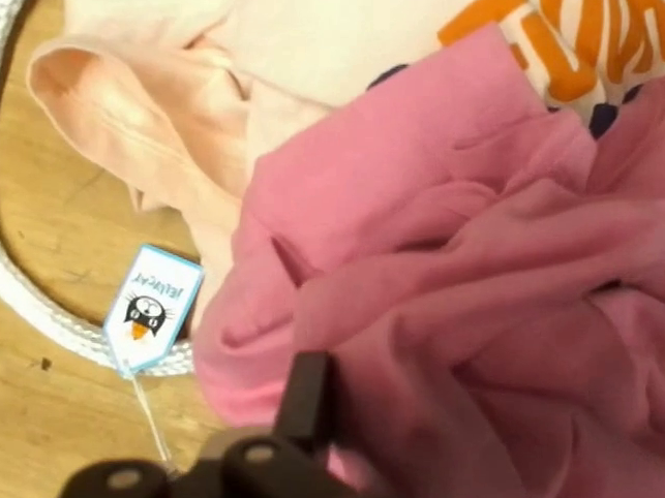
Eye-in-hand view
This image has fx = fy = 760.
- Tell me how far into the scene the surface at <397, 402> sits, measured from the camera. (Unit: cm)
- approximately 14.3 cm
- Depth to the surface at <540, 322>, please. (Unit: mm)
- approximately 153 mm
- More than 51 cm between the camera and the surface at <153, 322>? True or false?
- false
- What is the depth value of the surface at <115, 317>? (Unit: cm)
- approximately 32.7 cm
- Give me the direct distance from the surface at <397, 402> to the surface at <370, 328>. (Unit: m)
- approximately 0.016 m
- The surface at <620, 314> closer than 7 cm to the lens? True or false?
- false
